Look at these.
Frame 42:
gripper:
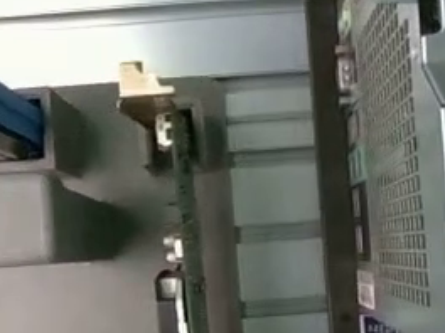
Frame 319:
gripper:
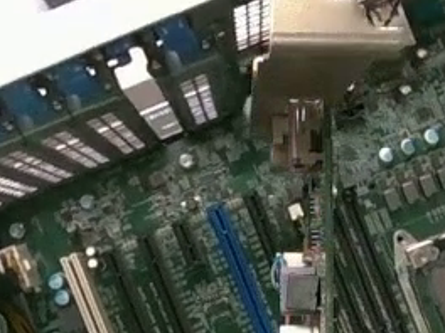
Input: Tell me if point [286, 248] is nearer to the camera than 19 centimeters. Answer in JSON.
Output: {"result": false}
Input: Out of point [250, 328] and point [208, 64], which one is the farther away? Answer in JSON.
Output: {"result": "point [250, 328]"}
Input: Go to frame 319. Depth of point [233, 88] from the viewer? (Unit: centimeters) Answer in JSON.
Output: {"result_cm": 32.8}
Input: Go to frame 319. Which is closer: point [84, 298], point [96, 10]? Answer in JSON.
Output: {"result": "point [96, 10]"}
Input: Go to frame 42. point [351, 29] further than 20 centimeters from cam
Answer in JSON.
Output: {"result": true}
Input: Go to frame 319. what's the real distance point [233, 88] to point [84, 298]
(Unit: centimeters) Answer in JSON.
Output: {"result_cm": 13.4}
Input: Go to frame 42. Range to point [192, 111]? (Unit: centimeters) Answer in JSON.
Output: {"result_cm": 31.2}
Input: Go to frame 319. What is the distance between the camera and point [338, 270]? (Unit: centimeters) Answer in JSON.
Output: {"result_cm": 35.1}
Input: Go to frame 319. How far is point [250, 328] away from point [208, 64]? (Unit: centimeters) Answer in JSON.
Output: {"result_cm": 15.4}
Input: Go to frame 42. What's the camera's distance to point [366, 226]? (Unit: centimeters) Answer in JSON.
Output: {"result_cm": 29.8}
